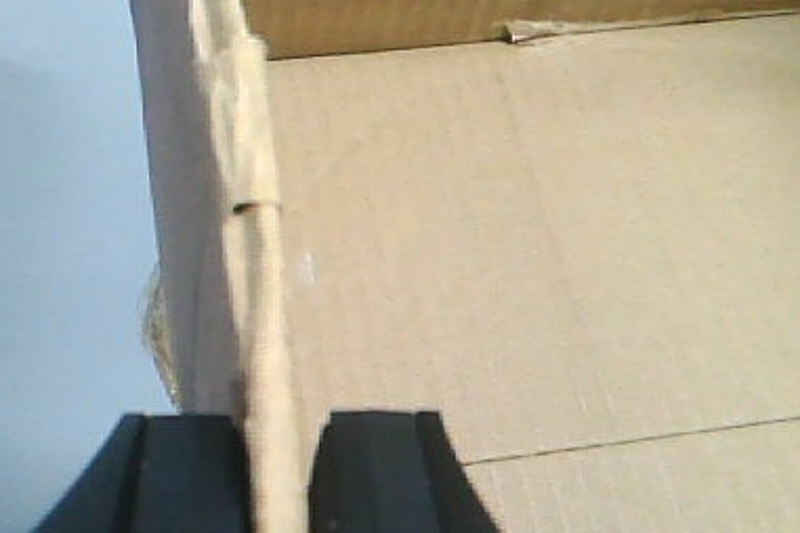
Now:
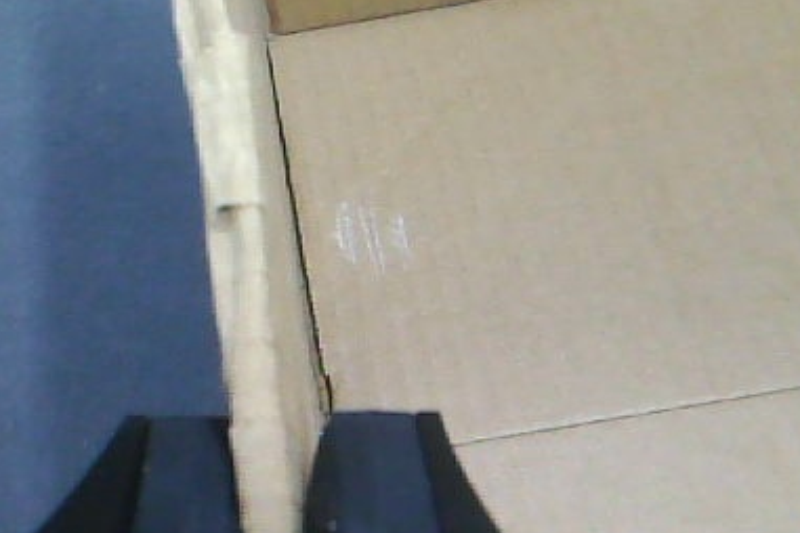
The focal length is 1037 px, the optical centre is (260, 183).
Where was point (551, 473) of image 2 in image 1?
hidden
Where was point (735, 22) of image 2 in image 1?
[637, 89]
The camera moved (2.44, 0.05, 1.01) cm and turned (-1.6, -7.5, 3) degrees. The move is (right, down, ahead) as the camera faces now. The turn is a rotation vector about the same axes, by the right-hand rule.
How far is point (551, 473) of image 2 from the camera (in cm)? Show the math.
In image 1: hidden, so can't triangulate
Depth by eye ≈ 27.3 cm
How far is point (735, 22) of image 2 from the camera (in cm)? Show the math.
In image 1: (637, 89)
Lens distortion: small
With the camera's turn undone = (637, 89) rotated by (1.6, 7.5, -3) degrees = (794, 29)
Shift in x = 794 - 735 = 59 px
Pixels from centre = 794 - 260 = 534 px
Depth = (focal length · move right - pixels from centre · move ahead) / shift = (1037 · 2.44 - 534 · 1.01) / 59 = (2530.28 - 539.34) / 59 = 1990.94 / 59 = 33.7 cm
